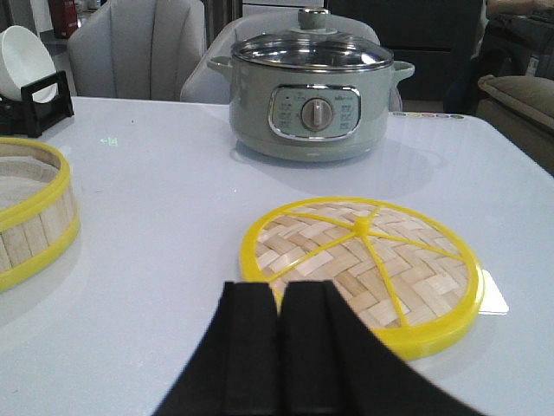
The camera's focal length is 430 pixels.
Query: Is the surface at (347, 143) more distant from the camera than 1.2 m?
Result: no
